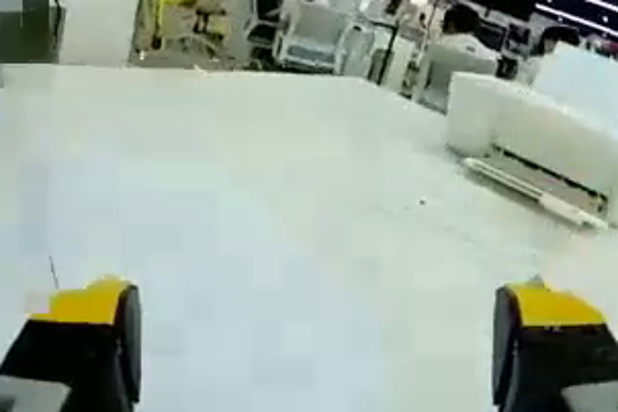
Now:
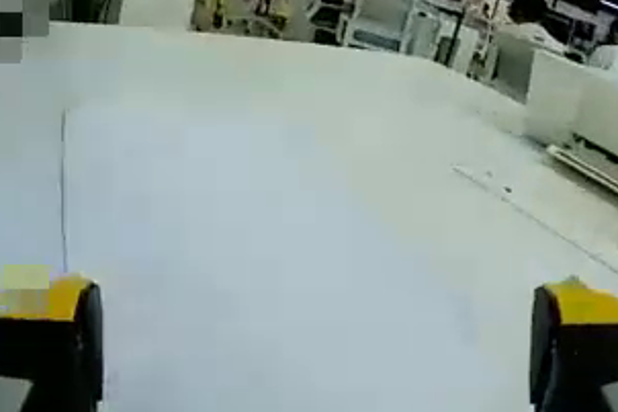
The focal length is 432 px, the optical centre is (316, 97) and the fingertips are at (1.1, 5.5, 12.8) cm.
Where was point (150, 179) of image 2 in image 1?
[121, 212]
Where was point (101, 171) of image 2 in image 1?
[80, 207]
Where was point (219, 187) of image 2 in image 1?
[178, 216]
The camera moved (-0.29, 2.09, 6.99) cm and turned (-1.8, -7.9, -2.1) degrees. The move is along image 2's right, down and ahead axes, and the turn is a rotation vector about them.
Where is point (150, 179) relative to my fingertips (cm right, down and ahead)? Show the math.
Match in image 1: (121, 212)
Lens distortion: too large to triangulate
Depth ≈ 26.8 cm
Right of the camera ≈ -11.0 cm
Down from the camera ≈ 5.4 cm
From the fingertips = (right, down, depth) - fingertips = (-11.0, 5.4, 26.8) - (1.1, 5.5, 12.8) = (-12.1, -0.1, 14.0) cm
Would closing now pinch that exact spot? no
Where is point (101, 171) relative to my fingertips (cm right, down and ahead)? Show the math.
Match in image 1: (80, 207)
Lens distortion: too large to triangulate
Depth ≈ 25.6 cm
Right of the camera ≈ -14.1 cm
Down from the camera ≈ 4.9 cm
From the fingertips = (right, down, depth) - fingertips = (-14.1, 4.9, 25.6) - (1.1, 5.5, 12.8) = (-15.2, -0.6, 12.8) cm
Would closing now pinch that exact spot? no
